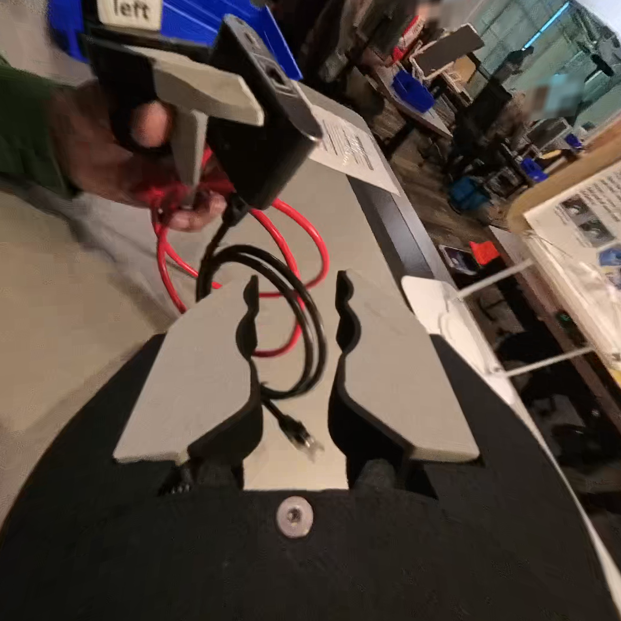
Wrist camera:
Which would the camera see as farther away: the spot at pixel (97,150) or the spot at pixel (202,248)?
The spot at pixel (202,248)

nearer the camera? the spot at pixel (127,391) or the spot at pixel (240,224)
The spot at pixel (127,391)

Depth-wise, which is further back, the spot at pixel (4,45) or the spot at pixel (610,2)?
The spot at pixel (610,2)

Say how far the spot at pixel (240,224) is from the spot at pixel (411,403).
35.1 centimeters

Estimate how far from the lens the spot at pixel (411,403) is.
7.4 centimeters

